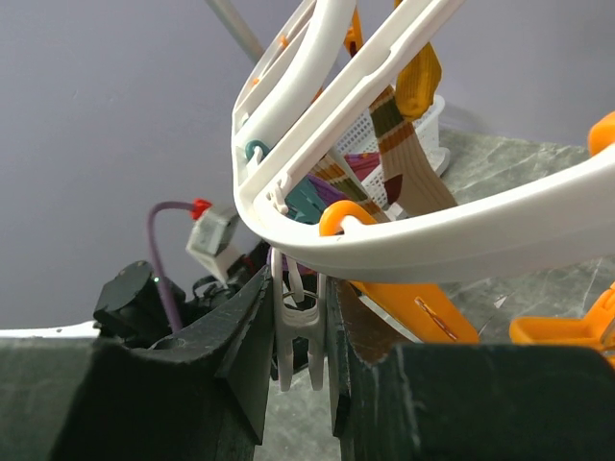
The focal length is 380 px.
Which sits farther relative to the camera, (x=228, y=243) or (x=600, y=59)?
(x=600, y=59)

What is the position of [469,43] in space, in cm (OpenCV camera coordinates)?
(23.9, -28.5, 57.7)

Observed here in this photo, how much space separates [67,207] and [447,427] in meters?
0.781

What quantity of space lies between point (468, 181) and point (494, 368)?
673mm

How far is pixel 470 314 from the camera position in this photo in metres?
0.507

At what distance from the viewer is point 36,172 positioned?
2.049 feet

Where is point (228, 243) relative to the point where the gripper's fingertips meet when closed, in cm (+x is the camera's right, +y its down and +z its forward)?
(-7.7, -0.4, 20.9)

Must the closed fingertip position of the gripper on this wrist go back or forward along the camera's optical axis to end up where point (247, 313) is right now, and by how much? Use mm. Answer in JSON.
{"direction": "back", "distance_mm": 53}

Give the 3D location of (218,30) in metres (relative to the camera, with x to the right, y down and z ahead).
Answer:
(-0.183, -0.379, 0.716)

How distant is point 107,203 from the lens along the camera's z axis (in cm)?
70.1

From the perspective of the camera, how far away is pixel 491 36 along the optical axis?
53.9 cm

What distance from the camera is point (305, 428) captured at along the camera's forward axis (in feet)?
1.754

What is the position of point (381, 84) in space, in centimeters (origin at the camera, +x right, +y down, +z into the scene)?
(2.4, -5.2, 13.6)

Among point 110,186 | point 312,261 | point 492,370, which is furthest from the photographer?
point 110,186

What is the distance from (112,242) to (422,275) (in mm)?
755

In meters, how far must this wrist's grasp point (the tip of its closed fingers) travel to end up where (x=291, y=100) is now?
0.089

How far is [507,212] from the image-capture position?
7.7 cm

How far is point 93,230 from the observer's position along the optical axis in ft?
2.303

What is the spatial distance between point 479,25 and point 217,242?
48.8cm

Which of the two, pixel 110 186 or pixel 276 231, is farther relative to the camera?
pixel 110 186

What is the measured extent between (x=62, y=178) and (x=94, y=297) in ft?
0.791

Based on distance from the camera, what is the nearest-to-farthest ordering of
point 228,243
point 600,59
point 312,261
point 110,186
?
point 312,261, point 228,243, point 600,59, point 110,186

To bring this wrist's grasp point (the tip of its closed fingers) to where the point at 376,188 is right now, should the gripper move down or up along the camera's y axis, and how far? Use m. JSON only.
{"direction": "up", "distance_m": 0.086}

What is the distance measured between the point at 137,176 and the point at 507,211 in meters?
0.748

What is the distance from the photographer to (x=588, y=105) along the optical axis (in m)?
0.518

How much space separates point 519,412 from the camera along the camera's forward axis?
0.098 ft

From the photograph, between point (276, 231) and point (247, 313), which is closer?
point (247, 313)
